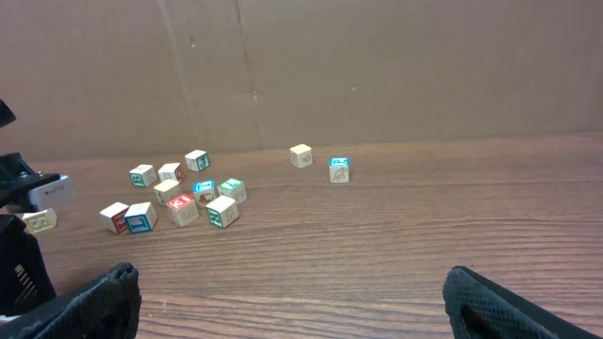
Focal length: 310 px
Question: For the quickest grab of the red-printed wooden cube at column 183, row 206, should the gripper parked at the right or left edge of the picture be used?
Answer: left

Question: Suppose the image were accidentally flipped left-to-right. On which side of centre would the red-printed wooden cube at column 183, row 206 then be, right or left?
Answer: right

